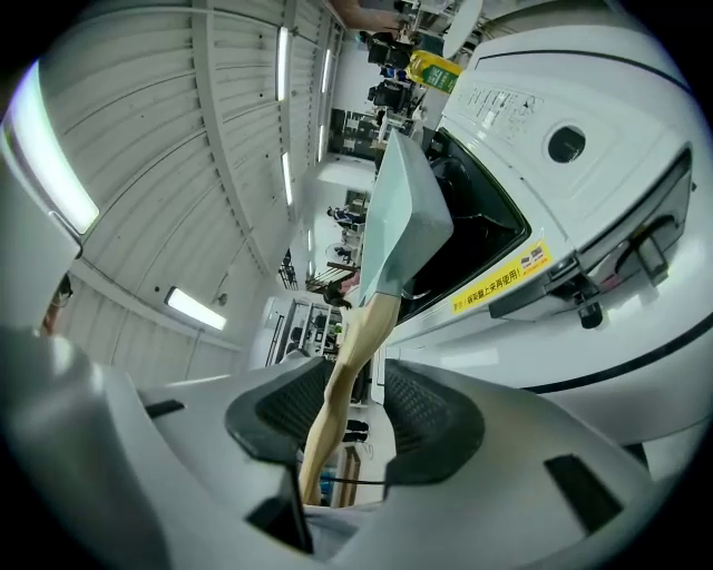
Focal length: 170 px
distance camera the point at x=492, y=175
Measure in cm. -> 9.3 cm.
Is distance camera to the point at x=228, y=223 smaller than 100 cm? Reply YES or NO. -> NO.
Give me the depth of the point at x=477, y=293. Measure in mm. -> 103 mm.
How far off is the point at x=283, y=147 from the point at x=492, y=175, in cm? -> 462.8 cm.
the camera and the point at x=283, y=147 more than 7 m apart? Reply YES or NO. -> NO.
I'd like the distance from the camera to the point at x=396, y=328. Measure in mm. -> 231 mm.
